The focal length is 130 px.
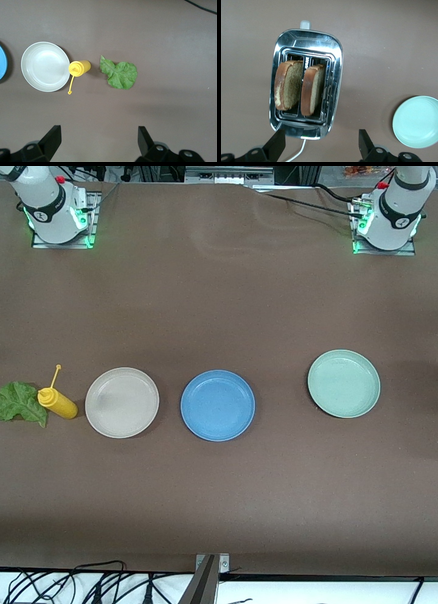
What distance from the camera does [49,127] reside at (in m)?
0.59

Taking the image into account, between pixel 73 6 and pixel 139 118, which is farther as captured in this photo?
pixel 139 118

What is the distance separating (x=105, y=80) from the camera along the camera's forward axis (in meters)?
0.54

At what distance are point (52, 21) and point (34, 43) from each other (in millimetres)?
114

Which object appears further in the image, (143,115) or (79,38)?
(143,115)

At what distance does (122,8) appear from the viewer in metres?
0.48

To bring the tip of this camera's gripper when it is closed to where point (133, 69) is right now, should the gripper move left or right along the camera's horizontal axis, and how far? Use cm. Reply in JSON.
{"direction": "right", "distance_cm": 10.6}

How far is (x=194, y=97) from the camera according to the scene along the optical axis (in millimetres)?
541

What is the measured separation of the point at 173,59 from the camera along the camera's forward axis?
1.688ft

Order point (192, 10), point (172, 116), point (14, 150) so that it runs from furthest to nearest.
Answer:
point (14, 150) → point (172, 116) → point (192, 10)

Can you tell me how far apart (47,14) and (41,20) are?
0.114ft

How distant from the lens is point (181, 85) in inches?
21.00

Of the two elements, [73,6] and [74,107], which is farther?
[74,107]

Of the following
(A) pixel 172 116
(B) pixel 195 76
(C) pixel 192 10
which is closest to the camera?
(C) pixel 192 10

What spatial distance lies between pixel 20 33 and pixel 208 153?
953 mm

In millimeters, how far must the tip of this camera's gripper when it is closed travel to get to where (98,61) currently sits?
389

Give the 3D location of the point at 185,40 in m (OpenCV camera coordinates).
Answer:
(0.292, -0.159, 0.498)

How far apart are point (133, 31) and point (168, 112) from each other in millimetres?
365

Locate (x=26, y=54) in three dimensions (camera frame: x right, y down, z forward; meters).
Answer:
(-0.324, -0.105, 0.509)

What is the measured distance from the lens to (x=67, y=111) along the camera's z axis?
0.57m

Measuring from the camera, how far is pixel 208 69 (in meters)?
0.52

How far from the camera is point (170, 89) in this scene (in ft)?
1.76

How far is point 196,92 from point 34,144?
1.970 ft

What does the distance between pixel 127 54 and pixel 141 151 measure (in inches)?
16.85

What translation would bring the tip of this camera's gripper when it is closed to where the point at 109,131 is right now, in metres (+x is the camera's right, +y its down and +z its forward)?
(0.011, 0.165, 0.422)

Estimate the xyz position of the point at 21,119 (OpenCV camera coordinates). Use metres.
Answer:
(-0.398, 0.172, 0.588)

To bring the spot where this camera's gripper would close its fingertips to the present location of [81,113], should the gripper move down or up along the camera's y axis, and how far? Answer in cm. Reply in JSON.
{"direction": "down", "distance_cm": 8.1}
